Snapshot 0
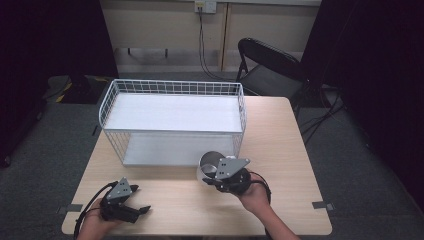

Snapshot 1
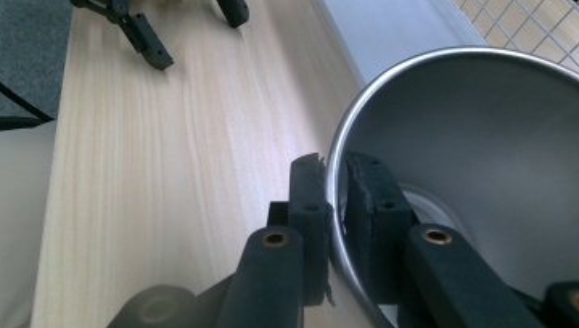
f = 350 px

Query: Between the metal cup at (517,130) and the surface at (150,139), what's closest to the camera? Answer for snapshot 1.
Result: The metal cup at (517,130).
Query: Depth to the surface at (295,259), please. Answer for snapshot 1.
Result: Around 6.4 cm.
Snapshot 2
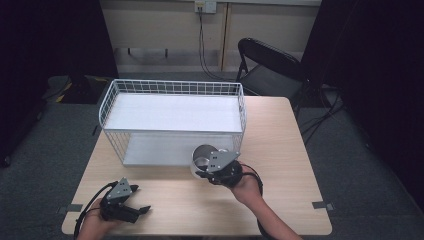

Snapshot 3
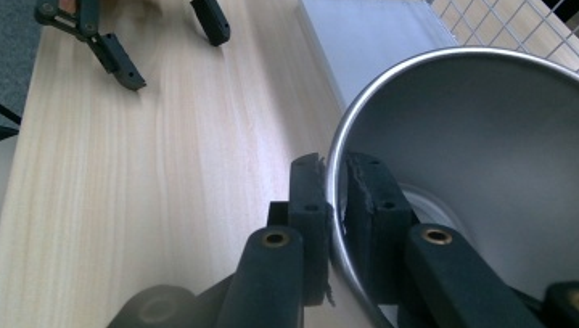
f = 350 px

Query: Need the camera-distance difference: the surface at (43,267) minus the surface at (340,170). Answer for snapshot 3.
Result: Around 9.3 cm.
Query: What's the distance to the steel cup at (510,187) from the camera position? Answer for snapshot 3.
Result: Around 15.9 cm.
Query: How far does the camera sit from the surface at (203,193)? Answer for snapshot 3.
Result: Around 22.5 cm.
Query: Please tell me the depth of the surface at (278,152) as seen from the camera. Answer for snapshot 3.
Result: Around 25.3 cm.
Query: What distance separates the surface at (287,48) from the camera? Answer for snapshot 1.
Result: Around 30.9 cm.
